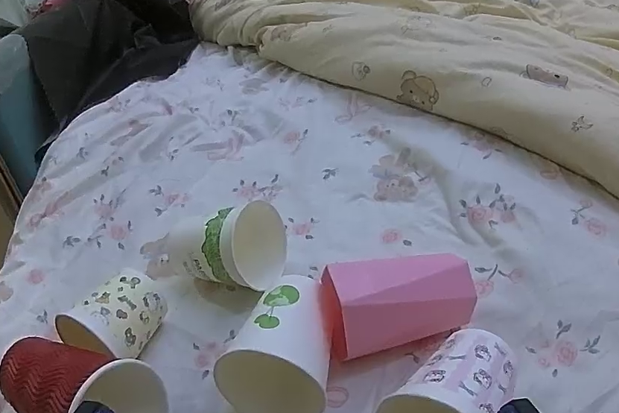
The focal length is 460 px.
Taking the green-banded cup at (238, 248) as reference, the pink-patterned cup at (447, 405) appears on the right side in the photo.
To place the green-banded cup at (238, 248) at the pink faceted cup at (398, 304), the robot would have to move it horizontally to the right in the image.
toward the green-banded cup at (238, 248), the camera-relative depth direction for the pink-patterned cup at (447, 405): farther
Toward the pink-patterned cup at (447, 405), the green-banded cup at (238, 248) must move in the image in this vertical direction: down.
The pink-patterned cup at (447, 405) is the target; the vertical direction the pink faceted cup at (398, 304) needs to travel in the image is down.
